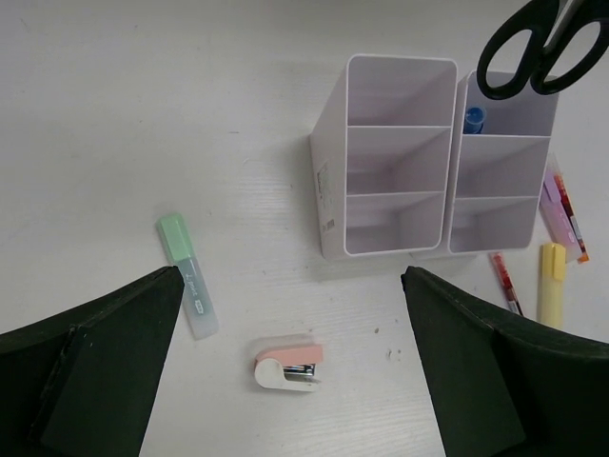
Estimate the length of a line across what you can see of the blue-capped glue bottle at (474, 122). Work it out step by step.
Actual span ≈ 2.2 cm
Edge pixels: (474, 107), (474, 133)
Apparent span = 133 - 107 = 26 px
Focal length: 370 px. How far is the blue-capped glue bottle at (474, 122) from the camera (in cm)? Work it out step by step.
Distance from the camera = focal length · actual span / apparent span = 370 · 2.2 / 26 = 31.3 cm
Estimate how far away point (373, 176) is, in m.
0.406
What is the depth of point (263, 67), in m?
0.403
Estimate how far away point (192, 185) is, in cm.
36.7
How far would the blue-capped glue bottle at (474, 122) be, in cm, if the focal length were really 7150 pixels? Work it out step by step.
Distance from the camera = focal length · actual span / apparent span = 7150 · 2.2 / 26 = 605.0 cm
